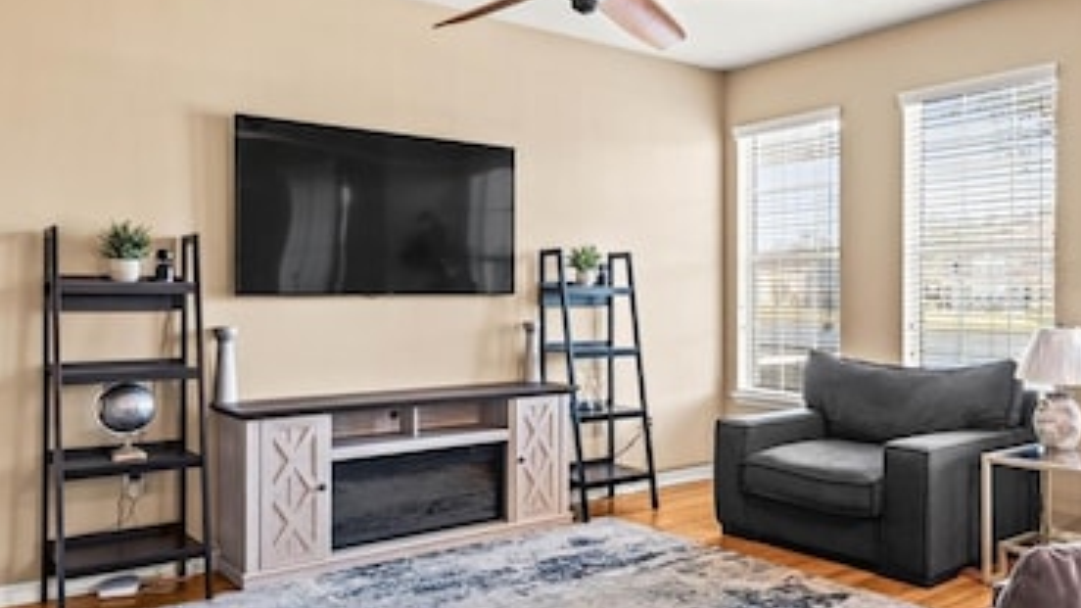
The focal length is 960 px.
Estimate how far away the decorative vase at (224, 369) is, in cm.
427.3
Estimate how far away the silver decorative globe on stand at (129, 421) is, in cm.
384.7
